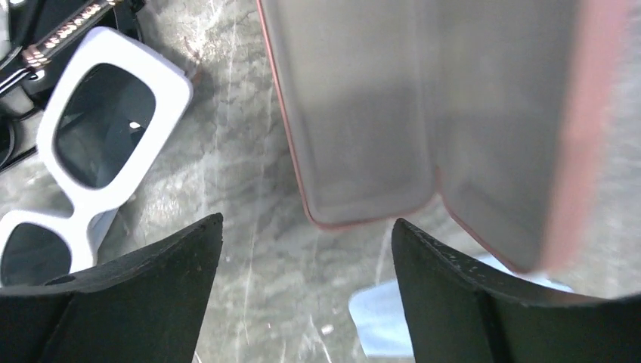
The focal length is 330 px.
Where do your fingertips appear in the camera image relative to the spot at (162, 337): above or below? above
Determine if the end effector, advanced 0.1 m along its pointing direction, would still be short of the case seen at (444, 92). no
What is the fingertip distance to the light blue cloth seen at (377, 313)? about 0.101 m
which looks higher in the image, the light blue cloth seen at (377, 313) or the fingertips the fingertips
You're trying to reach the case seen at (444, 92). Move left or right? right
